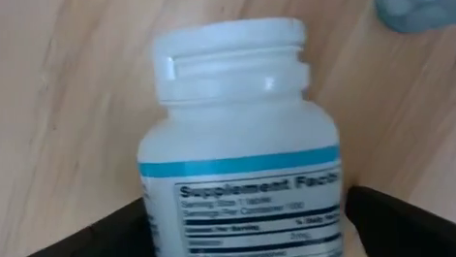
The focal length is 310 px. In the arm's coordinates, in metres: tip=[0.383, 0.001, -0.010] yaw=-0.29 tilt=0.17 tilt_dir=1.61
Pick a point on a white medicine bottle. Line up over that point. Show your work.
White medicine bottle: at (241, 191)
Going straight down, the gripper lands at: (263, 200)
Error right in the picture ≈ -0.006 m
Error up in the picture ≈ 0.016 m
Picture right, in the arm's axes = (cos(yaw), sin(yaw)) = (cos(-0.29), sin(-0.29)) = (0.958, -0.286)
Picture up, in the arm's axes = (-sin(yaw), cos(yaw)) = (0.286, 0.958)
Move = error right × picture right + error up × picture up = -0.006 × (0.958, -0.286) + 0.016 × (0.286, 0.958) = (-0.001, 0.017) m
Target = tip + move = (0.383, 0.001) + (-0.001, 0.017) = (0.382, 0.018) m
Distance to move = √((-0.001)² + 0.017²) = 0.017 m
Lined up before the move (within 0.02 m)? 0.017 < 0.02, so yes
